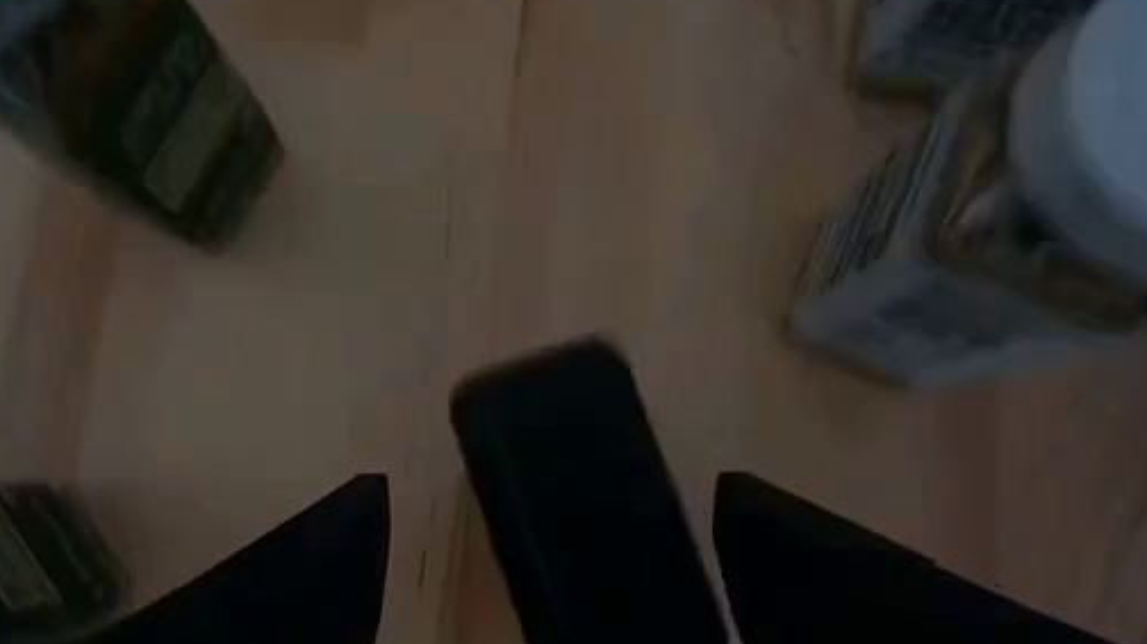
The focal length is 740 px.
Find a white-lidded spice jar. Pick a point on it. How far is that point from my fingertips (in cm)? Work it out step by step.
Where the fingertips would meet: at (558, 513), depth ≈ 11.0 cm
White-lidded spice jar: at (1013, 249), depth ≈ 11.7 cm
Forward = object depth − fingertip depth = 11.7 − 11.0 = 0.7 cm
Right of the fingertips ≈ 7.4 cm
Down from the fingertips ≈ -4.1 cm
Total distance = √(forward² + right² + down²) = √(0.7² + 7.4² + (-4.1)²) = 8.5 cm
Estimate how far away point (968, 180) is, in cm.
12.2
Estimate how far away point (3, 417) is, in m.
0.210
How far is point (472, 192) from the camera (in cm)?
21.2
